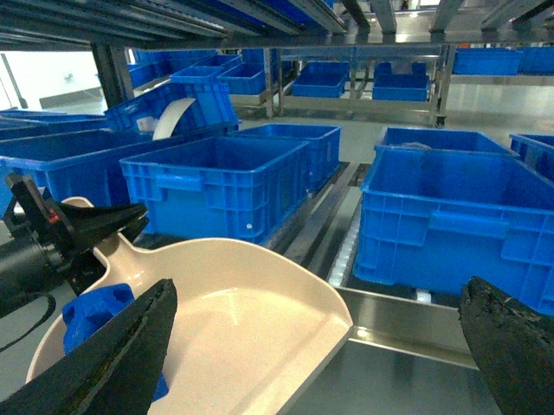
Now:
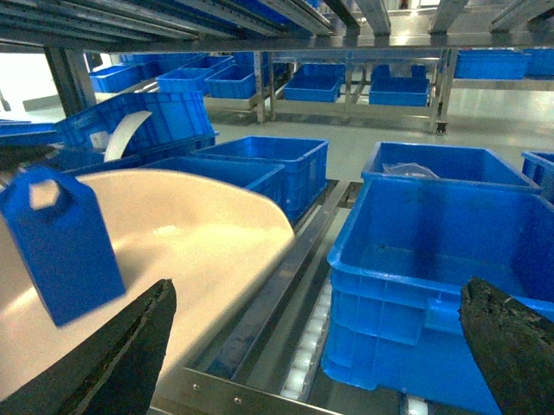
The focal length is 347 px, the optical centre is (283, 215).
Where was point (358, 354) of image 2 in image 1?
[381, 258]
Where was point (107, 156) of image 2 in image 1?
[156, 135]
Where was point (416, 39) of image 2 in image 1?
[418, 37]
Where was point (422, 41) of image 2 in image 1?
[424, 38]
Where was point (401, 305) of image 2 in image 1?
[412, 216]
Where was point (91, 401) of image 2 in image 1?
on the gripper
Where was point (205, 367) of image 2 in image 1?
hidden
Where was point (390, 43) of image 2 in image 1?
[396, 40]
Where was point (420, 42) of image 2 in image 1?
[422, 40]
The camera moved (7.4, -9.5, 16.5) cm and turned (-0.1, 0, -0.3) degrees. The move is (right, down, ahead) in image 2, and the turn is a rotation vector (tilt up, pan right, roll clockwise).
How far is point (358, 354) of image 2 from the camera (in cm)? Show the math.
Same point in image 1: (381, 258)
Lens distortion: small
With the camera's turn undone = (381, 258) rotated by (0.1, 0, 0.3) degrees = (381, 258)
Shift in y = 258 - 354 = -96 px
Pixels from centre = 258 - 215 = 43 px
Depth = (focal length * move down - pixels from centre * move ahead) / shift = (347 * (-9.5) - 43 * 16.5) / (-96) = (-3296.5 - 709.5) / (-96) = -4006 / (-96) = 41.7 cm
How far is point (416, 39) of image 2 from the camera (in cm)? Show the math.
Same point in image 1: (418, 37)
Lens distortion: small
With the camera's turn undone = (418, 37) rotated by (0.1, 0, 0.3) degrees = (419, 37)
Shift in x = 419 - 416 = 3 px, too small to triangulate
Depth ≈ 95.4 cm
